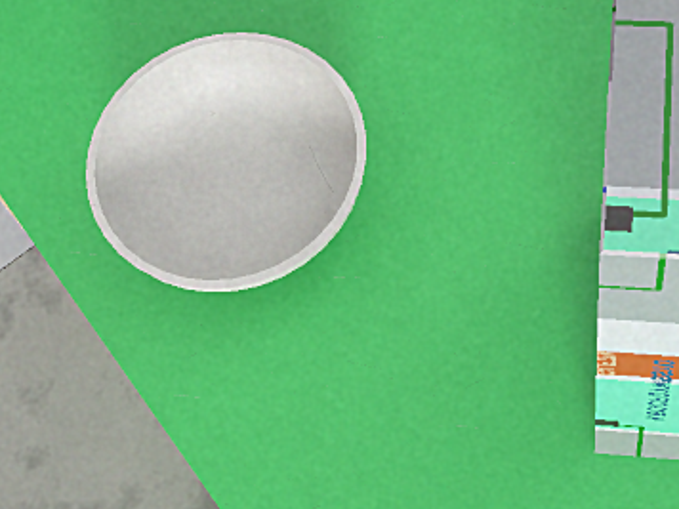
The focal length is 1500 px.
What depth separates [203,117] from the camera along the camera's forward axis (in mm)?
531

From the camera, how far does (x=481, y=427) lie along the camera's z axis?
0.481 metres

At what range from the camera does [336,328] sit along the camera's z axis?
1.643 feet

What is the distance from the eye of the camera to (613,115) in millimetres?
337

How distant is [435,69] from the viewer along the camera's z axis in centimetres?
53.3
